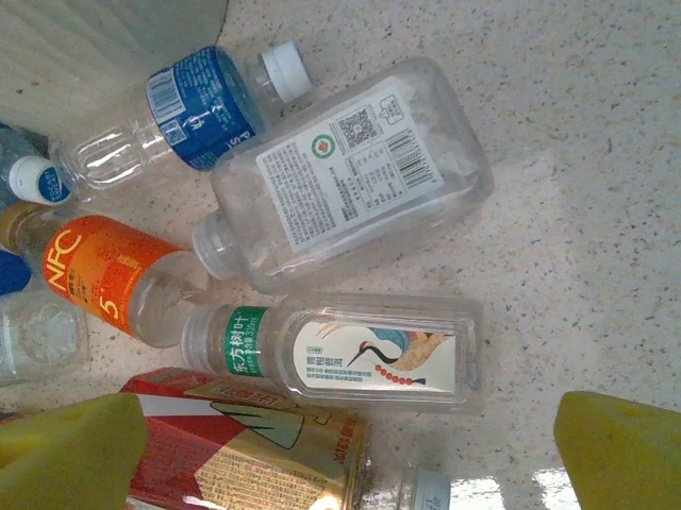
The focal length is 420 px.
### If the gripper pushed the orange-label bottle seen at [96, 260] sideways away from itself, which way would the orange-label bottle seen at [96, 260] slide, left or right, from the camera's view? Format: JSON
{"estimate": "left"}

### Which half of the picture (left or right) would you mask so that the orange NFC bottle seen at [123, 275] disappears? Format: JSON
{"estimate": "left"}

